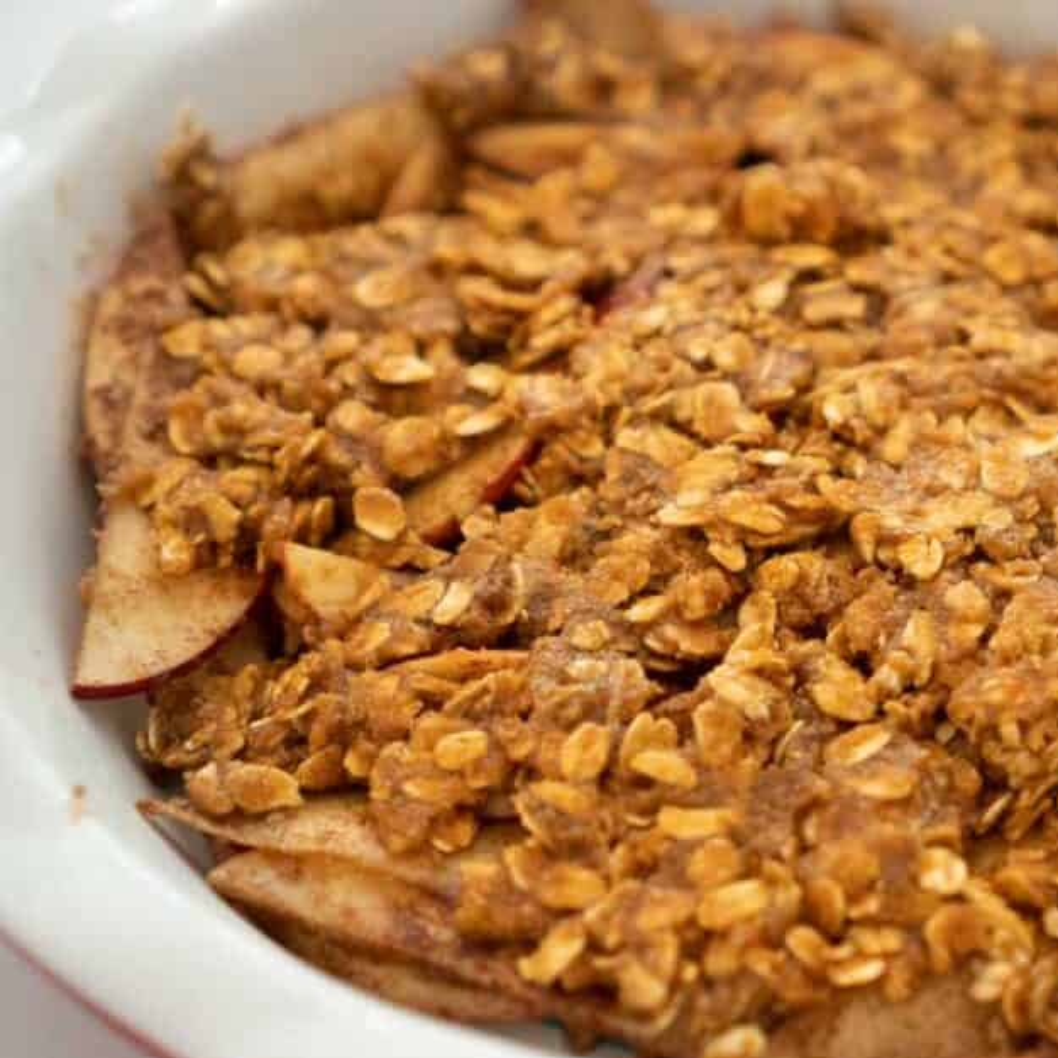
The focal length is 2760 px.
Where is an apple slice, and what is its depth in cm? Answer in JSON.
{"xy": [136, 347], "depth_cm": 42.8}
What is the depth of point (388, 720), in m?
0.379
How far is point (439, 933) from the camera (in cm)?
36.2
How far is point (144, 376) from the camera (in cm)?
42.3
